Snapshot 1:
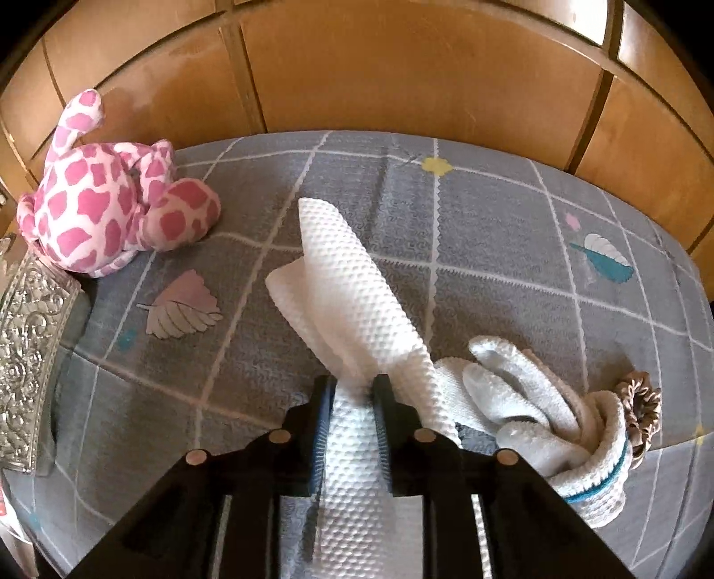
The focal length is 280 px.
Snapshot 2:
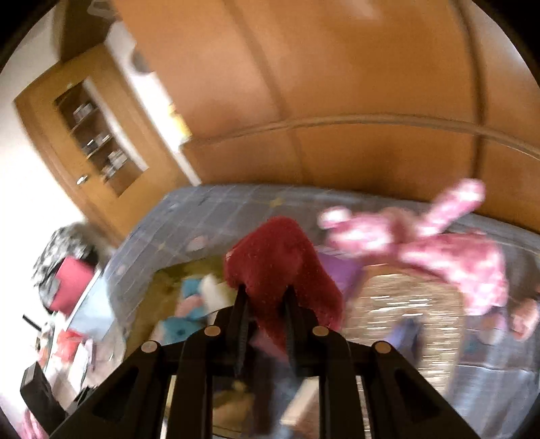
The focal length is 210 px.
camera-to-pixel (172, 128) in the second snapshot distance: 58.4 in
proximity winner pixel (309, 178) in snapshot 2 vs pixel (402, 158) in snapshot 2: pixel (402, 158) in snapshot 2
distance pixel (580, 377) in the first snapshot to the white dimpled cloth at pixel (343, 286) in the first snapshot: 5.8 in
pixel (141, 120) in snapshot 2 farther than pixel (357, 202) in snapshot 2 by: 42.4 in
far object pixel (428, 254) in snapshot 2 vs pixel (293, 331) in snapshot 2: pixel (428, 254) in snapshot 2
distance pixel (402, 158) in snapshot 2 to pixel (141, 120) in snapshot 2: 80.1 in
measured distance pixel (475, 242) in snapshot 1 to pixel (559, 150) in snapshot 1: 8.5 in
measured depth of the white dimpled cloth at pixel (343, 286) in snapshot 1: 5.0 in
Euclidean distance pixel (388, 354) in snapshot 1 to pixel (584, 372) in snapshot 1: 4.9 in
